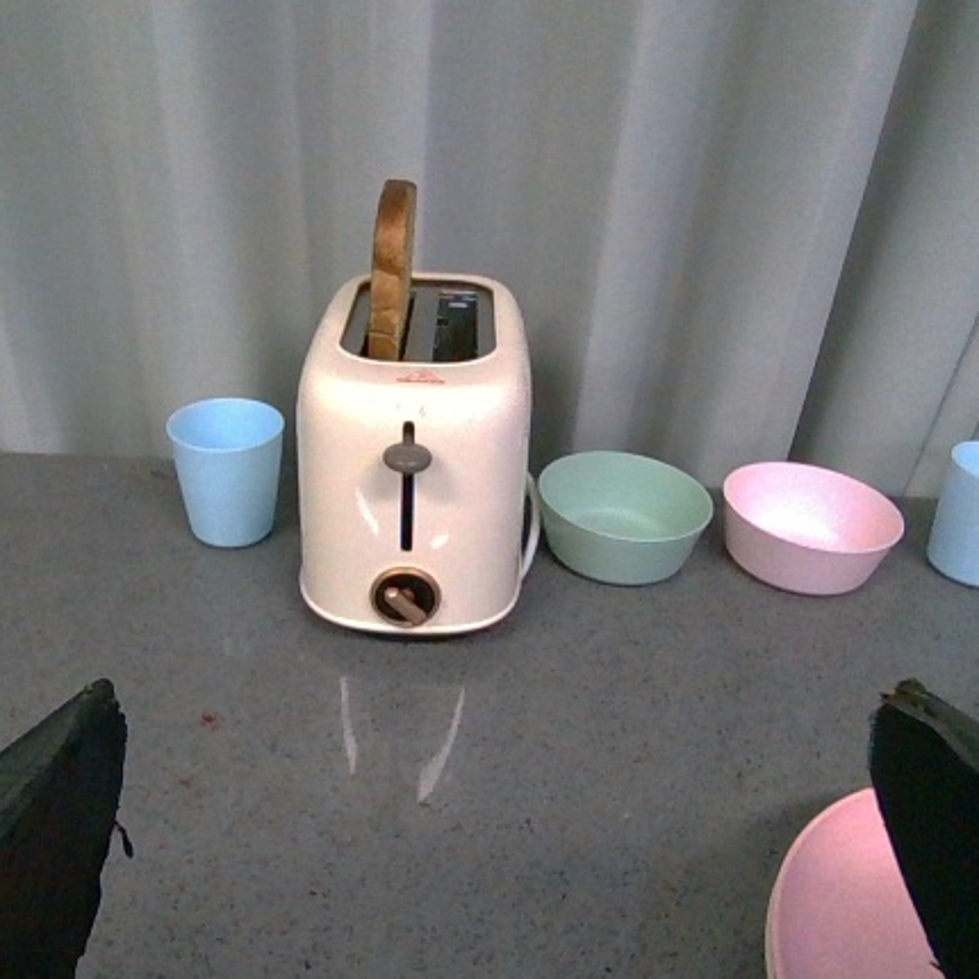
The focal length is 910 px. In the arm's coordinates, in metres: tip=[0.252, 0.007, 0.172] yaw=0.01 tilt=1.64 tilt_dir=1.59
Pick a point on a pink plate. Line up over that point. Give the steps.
Pink plate: at (816, 952)
Spot straight below the gripper: below the picture
Error right in the picture: about 0.164 m
Error up in the picture: about 0.172 m
Picture right, in the arm's axes = (cos(yaw), sin(yaw)) = (cos(0.01), sin(0.01)) = (1.000, 0.010)
Picture up, in the arm's axes = (-sin(yaw), cos(yaw)) = (-0.010, 1.000)
Move = error right * picture right + error up * picture up = 0.164 * (1.000, 0.010) + 0.172 * (-0.010, 1.000) = (0.162, 0.174) m
Goal = tip + move = (0.252, 0.007) + (0.162, 0.174) = (0.414, 0.181) m
Distance to move = sqrt(0.162^2 + 0.174^2) = 0.238 m
Lined up already (within 0.02 m)? 0.238 >= 0.02, so no
